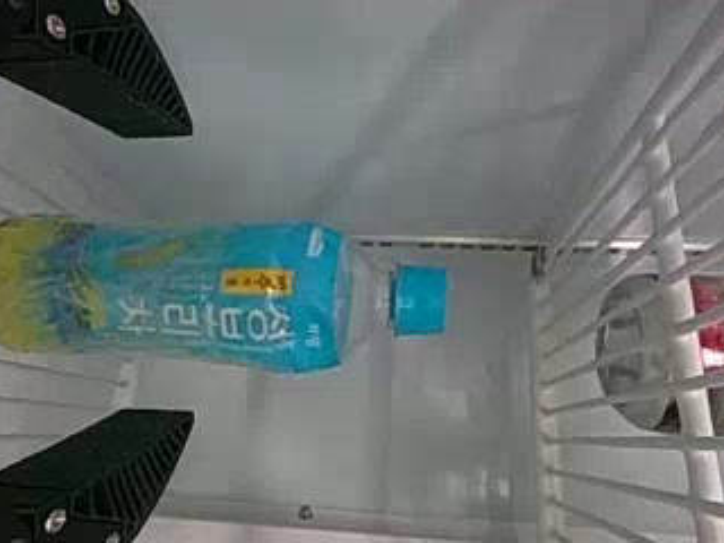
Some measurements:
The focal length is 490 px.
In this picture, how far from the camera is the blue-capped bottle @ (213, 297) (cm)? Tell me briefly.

19 centimetres from the camera.

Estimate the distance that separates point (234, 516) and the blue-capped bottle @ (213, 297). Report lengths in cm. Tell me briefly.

Around 21 centimetres.

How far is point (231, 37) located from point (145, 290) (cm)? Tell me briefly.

Around 10 centimetres.

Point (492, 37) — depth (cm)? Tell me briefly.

Somewhere near 17 centimetres.

